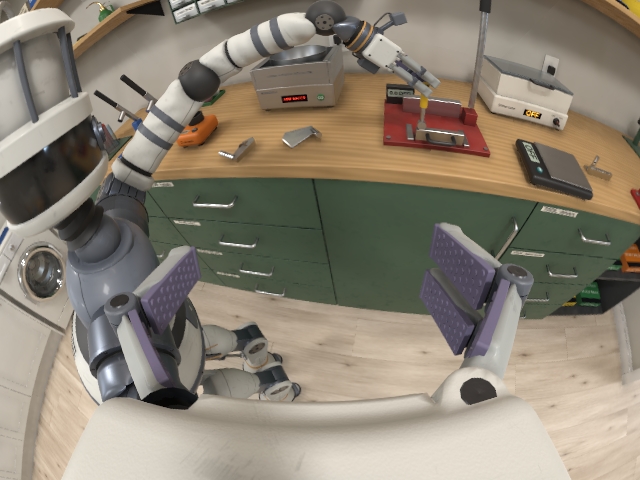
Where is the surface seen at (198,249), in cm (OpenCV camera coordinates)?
(-51.7, 4.0, 103.3)

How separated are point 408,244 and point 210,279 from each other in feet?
3.426

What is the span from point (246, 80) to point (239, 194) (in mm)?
668

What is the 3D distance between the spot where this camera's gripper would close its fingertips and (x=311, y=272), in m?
0.853

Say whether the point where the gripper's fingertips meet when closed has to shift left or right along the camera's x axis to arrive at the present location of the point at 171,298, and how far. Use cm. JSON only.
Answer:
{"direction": "left", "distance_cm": 6.0}

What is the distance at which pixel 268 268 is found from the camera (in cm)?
102.6

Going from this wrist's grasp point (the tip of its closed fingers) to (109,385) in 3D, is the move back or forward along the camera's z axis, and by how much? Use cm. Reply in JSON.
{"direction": "forward", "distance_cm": 3.9}

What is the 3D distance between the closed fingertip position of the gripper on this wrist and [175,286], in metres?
0.067

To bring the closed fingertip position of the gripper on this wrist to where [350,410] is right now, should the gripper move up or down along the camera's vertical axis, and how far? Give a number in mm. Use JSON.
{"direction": "down", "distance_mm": 18}

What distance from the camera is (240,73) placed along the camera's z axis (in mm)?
959

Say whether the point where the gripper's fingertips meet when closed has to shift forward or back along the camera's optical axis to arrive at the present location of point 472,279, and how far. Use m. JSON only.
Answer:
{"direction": "back", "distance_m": 0.042}

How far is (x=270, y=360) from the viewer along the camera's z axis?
102.9cm

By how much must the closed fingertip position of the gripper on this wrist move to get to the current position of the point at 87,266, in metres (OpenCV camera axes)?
(-0.274, 0.020, 0.095)

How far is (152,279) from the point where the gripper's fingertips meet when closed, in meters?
0.076

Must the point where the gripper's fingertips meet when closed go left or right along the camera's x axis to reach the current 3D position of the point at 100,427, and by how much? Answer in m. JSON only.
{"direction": "left", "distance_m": 0.031}

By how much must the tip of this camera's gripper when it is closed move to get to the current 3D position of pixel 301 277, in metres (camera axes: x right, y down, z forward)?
(-0.070, 0.137, 0.900)

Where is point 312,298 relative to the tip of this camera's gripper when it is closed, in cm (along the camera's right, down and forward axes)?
(-3.1, 26.0, 106.5)

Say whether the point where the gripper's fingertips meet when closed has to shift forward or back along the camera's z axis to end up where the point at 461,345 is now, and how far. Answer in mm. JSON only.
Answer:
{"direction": "back", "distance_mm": 36}

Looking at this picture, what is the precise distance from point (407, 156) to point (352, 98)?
34.0 centimetres

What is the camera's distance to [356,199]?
614 millimetres
